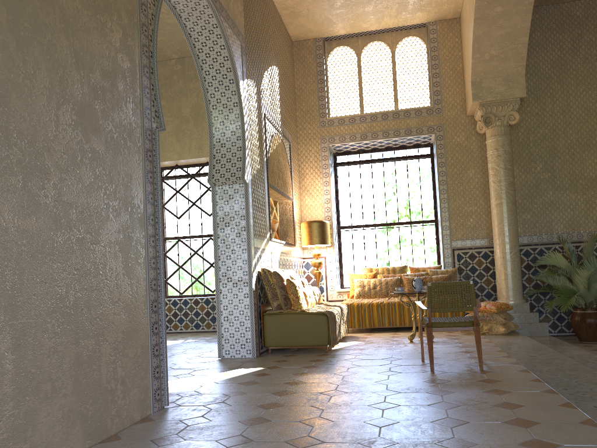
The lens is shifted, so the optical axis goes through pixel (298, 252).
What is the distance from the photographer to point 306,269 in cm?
1405

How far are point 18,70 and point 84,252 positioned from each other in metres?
1.50

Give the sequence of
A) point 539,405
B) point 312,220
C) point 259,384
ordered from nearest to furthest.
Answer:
point 539,405 < point 259,384 < point 312,220

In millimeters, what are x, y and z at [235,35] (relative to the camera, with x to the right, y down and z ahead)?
(-1118, -3834, 9125)

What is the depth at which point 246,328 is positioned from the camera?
9130 millimetres

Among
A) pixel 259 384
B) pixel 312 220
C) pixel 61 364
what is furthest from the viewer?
pixel 312 220

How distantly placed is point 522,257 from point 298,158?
6350 millimetres

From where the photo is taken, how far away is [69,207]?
4.28 metres

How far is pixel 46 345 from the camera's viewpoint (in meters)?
3.91

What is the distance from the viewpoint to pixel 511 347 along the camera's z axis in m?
8.79

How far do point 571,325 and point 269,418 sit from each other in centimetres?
1035

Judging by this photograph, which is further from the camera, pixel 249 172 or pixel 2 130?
pixel 249 172

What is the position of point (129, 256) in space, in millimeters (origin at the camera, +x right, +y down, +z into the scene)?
(-1689, 41, 5165)

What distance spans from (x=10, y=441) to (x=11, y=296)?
3.22 feet

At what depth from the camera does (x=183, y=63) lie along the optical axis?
15.1 meters

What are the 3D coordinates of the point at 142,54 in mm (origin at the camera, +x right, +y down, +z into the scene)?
(-1714, -2179, 5675)

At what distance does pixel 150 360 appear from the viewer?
5.44 m

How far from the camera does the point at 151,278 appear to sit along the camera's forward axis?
18.3ft

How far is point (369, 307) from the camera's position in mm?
12338

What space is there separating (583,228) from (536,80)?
3929 mm

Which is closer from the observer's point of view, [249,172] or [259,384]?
[259,384]

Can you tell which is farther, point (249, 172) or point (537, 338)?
point (537, 338)

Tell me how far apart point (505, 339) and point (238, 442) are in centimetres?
713
